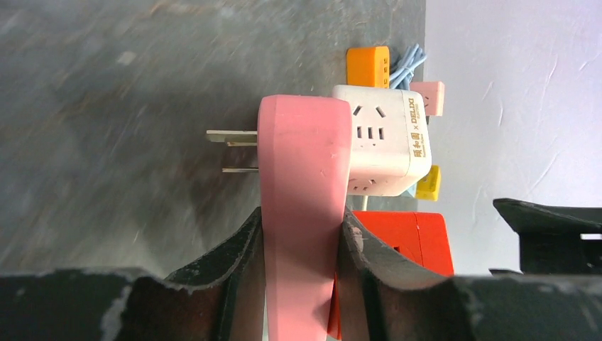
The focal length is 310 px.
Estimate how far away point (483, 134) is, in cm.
70.0
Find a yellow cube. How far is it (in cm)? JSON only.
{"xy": [368, 60], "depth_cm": 30.8}
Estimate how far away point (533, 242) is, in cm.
30.3
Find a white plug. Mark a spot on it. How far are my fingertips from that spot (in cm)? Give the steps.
Where the fingertips would meet: at (301, 209), depth ≈ 14.9 cm
White plug: at (390, 143), depth ≈ 17.3 cm
Forward = object depth − fingertip depth = 17.3 − 14.9 = 2.4 cm
Right of the fingertips ≈ 4.9 cm
Down from the fingertips ≈ -3.4 cm
Total distance = √(forward² + right² + down²) = √(2.4² + 4.9² + (-3.4)²) = 6.4 cm
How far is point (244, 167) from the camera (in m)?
0.199
